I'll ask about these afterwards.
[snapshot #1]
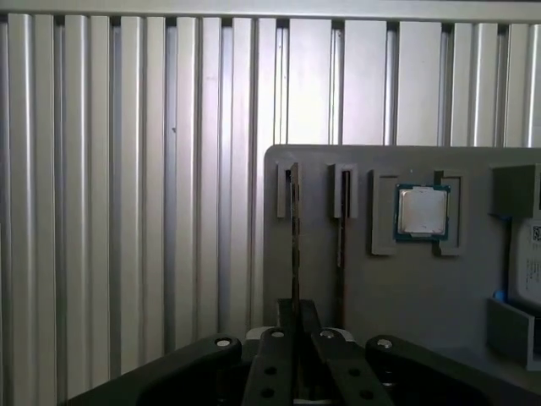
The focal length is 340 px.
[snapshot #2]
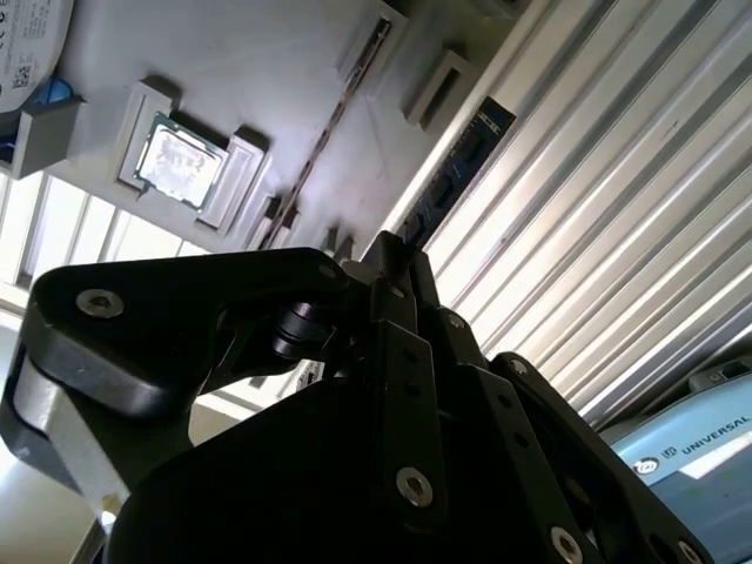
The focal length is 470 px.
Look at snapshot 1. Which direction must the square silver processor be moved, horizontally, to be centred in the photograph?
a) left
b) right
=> a) left
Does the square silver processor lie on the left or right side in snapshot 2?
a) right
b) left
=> b) left
